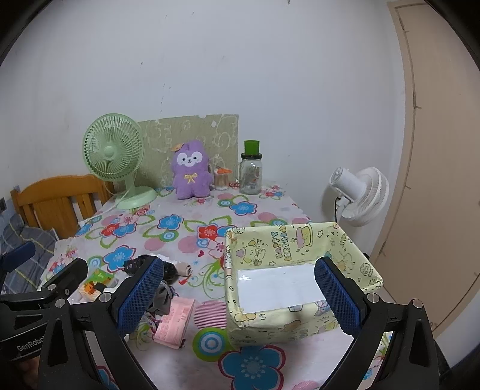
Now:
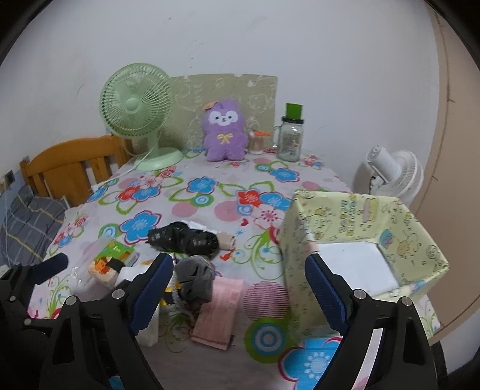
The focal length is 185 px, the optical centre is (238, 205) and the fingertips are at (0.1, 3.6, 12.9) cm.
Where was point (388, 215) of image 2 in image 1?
[327, 239]
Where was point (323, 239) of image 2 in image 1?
[262, 265]
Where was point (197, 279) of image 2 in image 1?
[155, 296]
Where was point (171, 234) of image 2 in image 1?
[140, 264]
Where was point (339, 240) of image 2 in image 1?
[279, 265]
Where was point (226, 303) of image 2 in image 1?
[179, 316]
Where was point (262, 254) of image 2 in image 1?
[212, 279]
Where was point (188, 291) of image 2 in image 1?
[150, 305]
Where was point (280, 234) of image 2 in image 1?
[225, 263]
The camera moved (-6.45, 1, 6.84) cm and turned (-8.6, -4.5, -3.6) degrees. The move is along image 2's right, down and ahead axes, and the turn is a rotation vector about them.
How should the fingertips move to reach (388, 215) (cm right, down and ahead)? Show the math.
Same point in image 1: (327, 239)
Lens distortion: too large to triangulate
Depth by eye ~ 23.1 cm
Right of the camera ~ 24.6 cm
Down from the camera ~ 1.7 cm
Offset = (right, down, depth) - fingertips = (24.6, 1.7, 23.1) - (0.1, 3.6, 12.9) = (24.5, -1.9, 10.2) cm
Between the fingers? no
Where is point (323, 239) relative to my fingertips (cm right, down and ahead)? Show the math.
Same point in image 1: (262, 265)
Lens distortion: too large to triangulate
Depth by eye ~ 25.2 cm
Right of the camera ~ 12.7 cm
Down from the camera ~ 5.1 cm
Offset = (right, down, depth) - fingertips = (12.7, 5.1, 25.2) - (0.1, 3.6, 12.9) = (12.6, 1.5, 12.3) cm
Between the fingers? no
